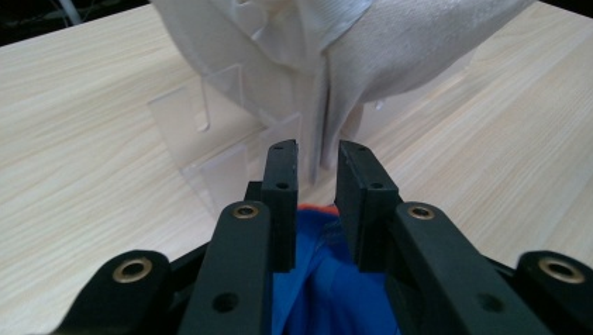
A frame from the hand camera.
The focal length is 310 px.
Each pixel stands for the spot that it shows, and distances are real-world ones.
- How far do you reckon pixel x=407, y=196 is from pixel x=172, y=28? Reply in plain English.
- Straight line: 18.6 cm.
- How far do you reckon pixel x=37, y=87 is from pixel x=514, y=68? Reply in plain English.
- Straight line: 48.5 cm.
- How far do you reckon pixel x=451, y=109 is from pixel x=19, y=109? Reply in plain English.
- Straight line: 39.4 cm.
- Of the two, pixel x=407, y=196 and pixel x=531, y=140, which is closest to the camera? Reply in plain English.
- That's pixel x=407, y=196.
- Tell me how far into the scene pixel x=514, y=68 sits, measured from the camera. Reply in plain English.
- Looks like 32.3 cm.
